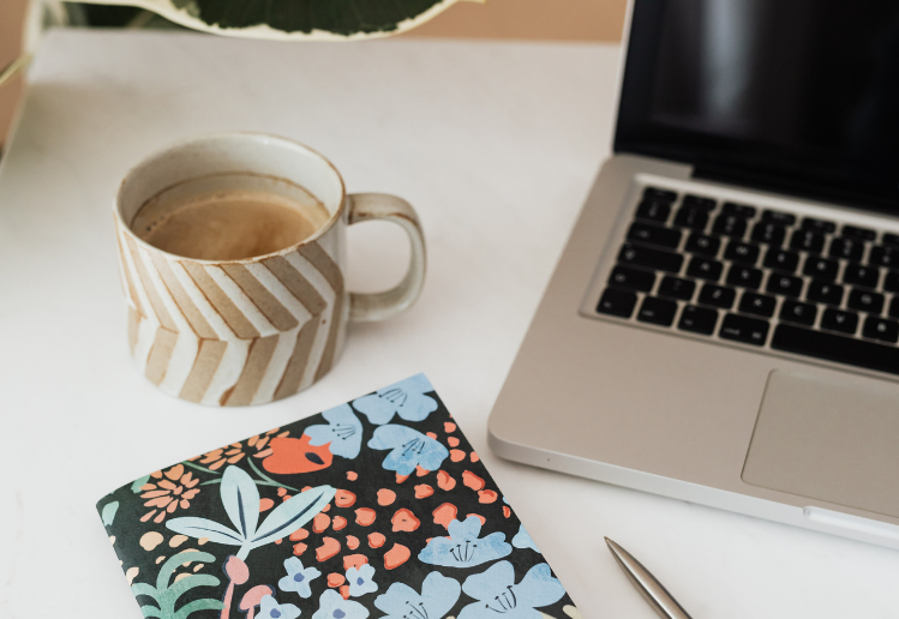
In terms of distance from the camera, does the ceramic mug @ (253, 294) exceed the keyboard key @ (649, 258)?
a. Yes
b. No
b
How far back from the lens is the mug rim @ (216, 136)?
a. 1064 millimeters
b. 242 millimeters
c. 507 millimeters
c
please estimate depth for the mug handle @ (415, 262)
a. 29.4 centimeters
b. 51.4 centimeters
b
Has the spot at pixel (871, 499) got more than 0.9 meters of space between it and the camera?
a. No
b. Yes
a
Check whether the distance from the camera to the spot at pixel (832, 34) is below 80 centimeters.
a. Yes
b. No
a
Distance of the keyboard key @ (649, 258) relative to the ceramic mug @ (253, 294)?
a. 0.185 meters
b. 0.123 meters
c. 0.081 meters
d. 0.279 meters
a
